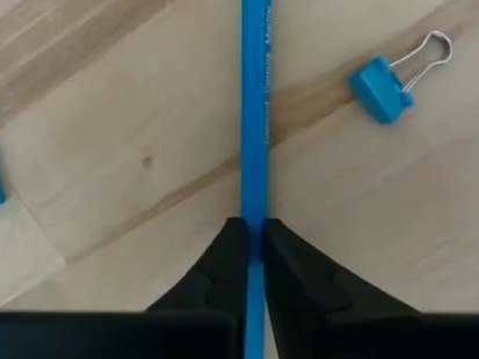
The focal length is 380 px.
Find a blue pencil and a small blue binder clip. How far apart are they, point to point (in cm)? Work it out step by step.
Blue pencil: pixel (258, 102), depth ≈ 9.8 cm
Small blue binder clip: pixel (382, 92), depth ≈ 9.3 cm
Gap across the image ≈ 3.0 cm
Depth gap = 9.8 - 9.3 = 0.5 cm
Total distance = √(gap across the image² + depth gap²) = √(3.0² + 0.5²) = 3.0 cm
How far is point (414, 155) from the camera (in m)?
0.100
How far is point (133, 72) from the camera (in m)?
0.103
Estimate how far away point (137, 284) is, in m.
0.118
